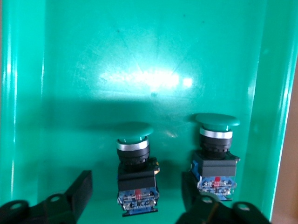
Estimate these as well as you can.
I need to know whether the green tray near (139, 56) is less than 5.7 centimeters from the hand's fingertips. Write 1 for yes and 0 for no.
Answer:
0
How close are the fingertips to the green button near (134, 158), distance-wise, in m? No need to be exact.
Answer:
0.02 meters.
